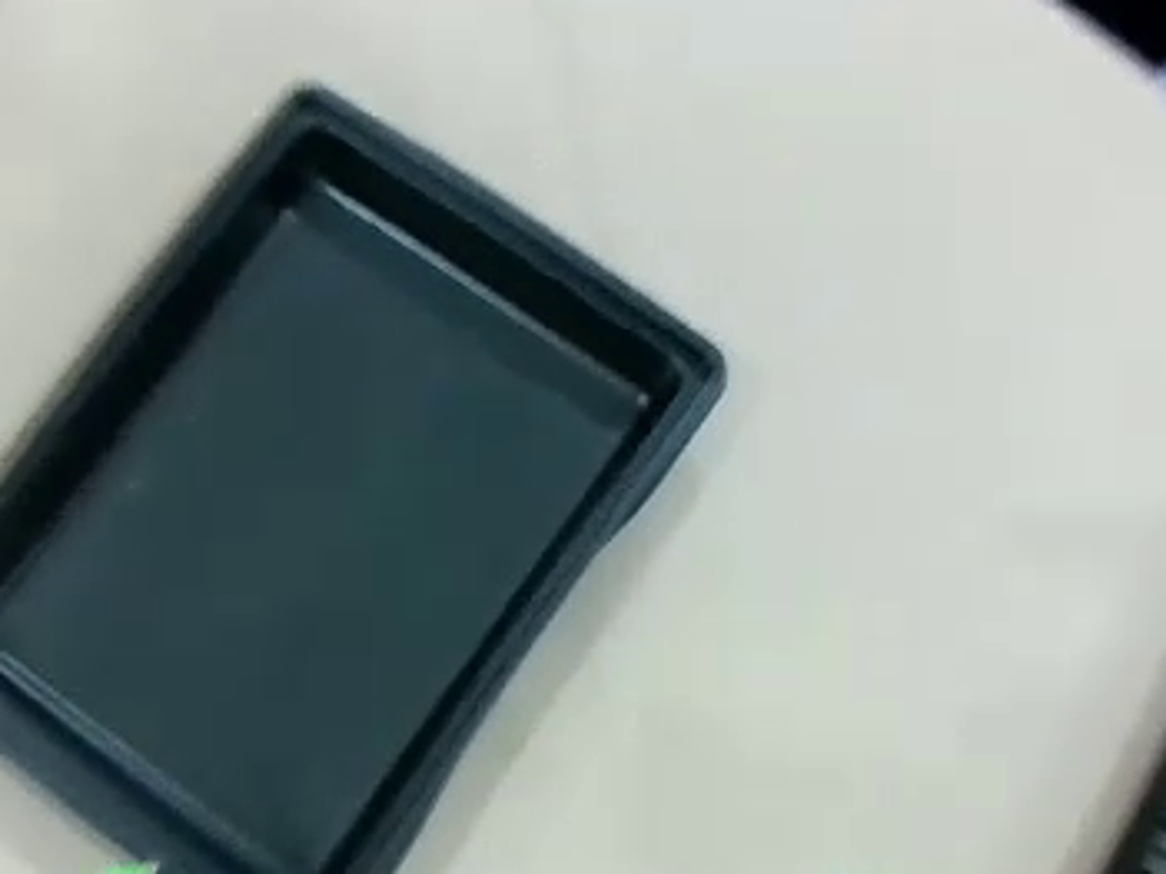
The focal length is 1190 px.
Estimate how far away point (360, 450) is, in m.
0.317
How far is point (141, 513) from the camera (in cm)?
31.2
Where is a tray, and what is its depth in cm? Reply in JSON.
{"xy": [237, 606], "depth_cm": 31.1}
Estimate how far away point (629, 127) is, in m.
0.332
